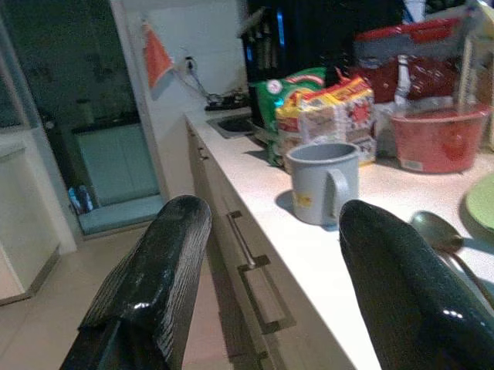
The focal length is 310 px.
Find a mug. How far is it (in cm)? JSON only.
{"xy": [324, 185], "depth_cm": 33.9}
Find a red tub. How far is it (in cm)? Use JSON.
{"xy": [440, 138], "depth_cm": 42.8}
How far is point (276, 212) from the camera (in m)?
0.418
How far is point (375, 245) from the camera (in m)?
0.077
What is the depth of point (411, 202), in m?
0.385
